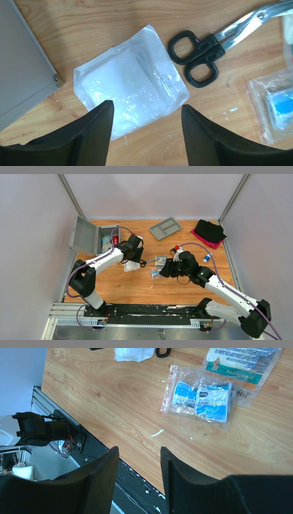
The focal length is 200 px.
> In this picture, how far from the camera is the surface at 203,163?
Approximately 9.0 cm.
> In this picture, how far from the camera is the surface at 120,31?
Approximately 20.3 cm.
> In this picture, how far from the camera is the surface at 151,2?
Approximately 19.3 cm.
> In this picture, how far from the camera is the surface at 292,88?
Approximately 20.3 cm.
